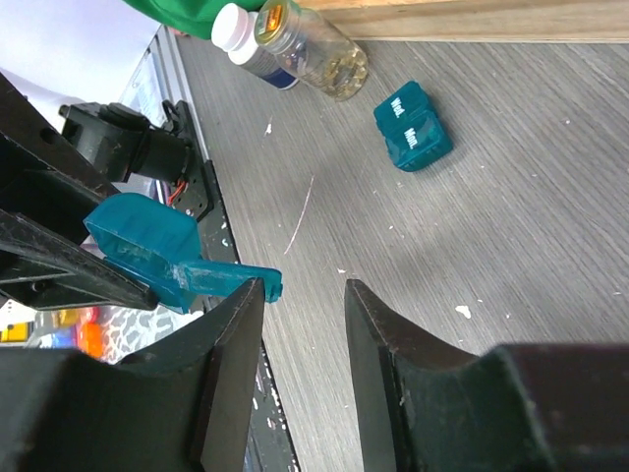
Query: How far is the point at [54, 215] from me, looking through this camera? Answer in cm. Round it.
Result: ~20 cm
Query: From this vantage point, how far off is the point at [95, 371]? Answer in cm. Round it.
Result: ~4 cm
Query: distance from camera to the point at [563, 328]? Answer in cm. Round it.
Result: ~22 cm
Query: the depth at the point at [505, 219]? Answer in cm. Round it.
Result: ~24 cm
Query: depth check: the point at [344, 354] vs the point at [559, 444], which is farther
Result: the point at [344, 354]
